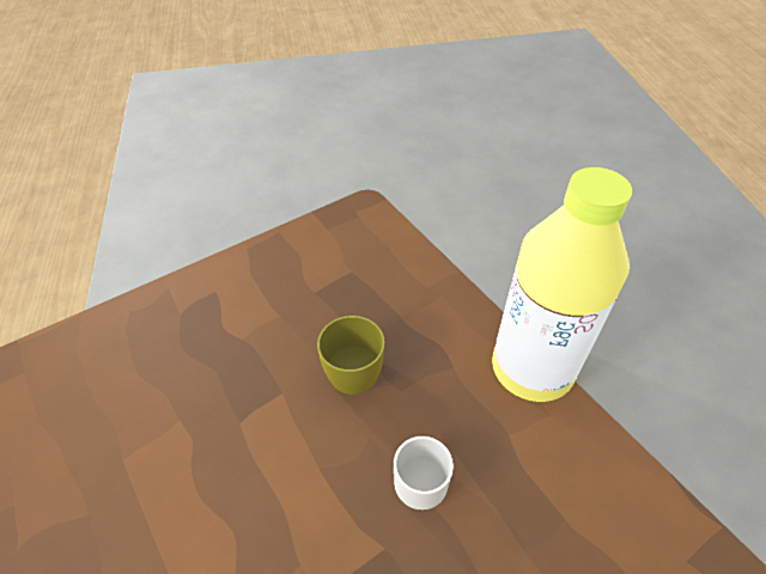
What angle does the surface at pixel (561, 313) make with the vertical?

roughly 0°

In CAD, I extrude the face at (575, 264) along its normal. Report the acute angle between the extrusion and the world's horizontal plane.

roughly 27°

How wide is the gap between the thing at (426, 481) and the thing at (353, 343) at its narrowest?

roughly 5cm

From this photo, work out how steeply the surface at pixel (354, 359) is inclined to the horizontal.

roughly 0°

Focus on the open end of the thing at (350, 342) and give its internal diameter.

roughly 4cm

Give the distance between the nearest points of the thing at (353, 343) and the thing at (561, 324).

roughly 8cm

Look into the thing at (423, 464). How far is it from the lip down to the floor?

roughly 3cm

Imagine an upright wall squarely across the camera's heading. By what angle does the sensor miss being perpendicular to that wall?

roughly 40°

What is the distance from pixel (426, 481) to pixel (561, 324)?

roughly 13cm

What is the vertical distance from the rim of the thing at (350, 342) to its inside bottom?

roughly 3cm

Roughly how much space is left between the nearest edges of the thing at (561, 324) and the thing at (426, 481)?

roughly 7cm

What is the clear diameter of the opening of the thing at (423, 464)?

roughly 3cm

